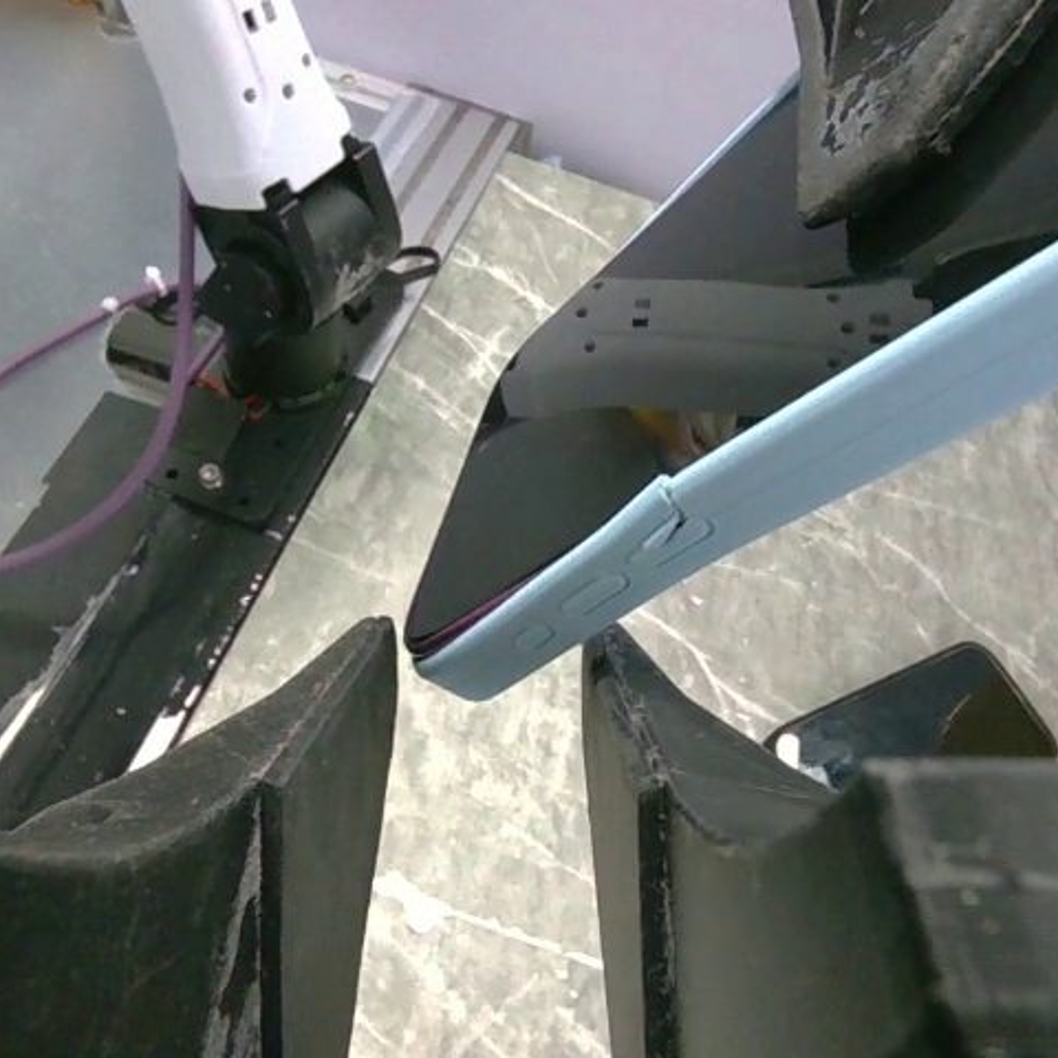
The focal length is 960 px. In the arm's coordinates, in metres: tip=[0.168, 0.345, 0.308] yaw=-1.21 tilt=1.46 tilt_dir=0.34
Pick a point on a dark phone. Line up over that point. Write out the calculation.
Dark phone: at (946, 710)
Spot straight below the gripper: (489, 644)
Error right in the picture: about 0.272 m
Error up in the picture: about 0.126 m (measured in the arm's xy plane; from this camera angle, the point appears below the landing spot)
Picture right, in the arm's axes = (cos(yaw), sin(yaw)) = (cos(-1.21), sin(-1.21)) = (0.353, -0.936)
Picture up, in the arm's axes = (-sin(yaw), cos(yaw)) = (0.936, 0.353)
Move = error right * picture right + error up * picture up = 0.272 * (0.353, -0.936) + 0.126 * (0.936, 0.353) = (0.214, -0.210) m
Target = tip + move = (0.168, 0.345) + (0.214, -0.210) = (0.382, 0.135) m
Distance to move = sqrt(0.214^2 + (-0.210)^2) = 0.300 m
Lined up already (within 0.02 m)? 0.300 >= 0.02, so no
